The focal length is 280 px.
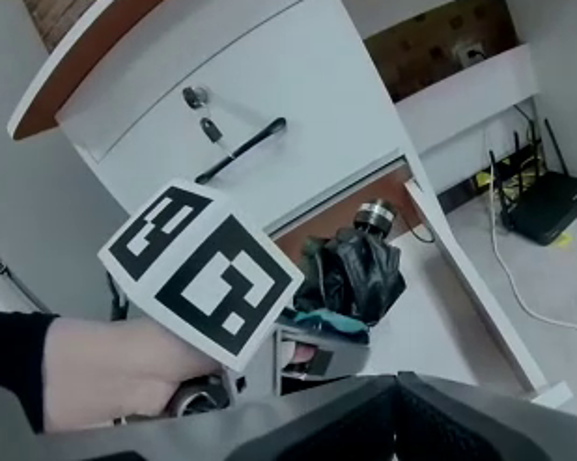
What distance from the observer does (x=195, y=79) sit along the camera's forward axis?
0.269 meters

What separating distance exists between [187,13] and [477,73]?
25.89 inches

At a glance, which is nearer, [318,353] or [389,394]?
[389,394]

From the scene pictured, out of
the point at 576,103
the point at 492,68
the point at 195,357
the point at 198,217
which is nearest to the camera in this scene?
the point at 198,217

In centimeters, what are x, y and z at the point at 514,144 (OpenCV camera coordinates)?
(68.0, -28.5, 66.7)

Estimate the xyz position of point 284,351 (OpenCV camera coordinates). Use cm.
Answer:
(-0.6, 7.9, 18.4)

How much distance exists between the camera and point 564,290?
0.392 metres

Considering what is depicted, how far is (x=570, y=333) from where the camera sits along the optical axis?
0.335 m

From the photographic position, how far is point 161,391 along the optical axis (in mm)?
170

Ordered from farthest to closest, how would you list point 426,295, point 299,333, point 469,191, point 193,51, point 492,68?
point 469,191
point 492,68
point 426,295
point 193,51
point 299,333

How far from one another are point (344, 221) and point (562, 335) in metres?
0.484

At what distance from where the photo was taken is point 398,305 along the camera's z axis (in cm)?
35.1

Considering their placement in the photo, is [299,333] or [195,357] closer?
[195,357]

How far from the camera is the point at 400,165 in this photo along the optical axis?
0.302 meters

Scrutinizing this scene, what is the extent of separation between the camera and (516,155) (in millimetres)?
687

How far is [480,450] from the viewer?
0.047 m

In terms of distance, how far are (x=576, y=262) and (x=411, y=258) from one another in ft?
1.472

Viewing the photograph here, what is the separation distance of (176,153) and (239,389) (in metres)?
0.240

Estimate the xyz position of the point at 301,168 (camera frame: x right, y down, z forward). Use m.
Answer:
(0.012, -0.064, 0.300)

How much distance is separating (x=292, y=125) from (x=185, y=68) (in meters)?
0.120

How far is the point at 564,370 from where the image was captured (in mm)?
307

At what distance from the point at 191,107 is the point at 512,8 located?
2.611 ft

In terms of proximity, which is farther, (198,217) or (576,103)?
(576,103)
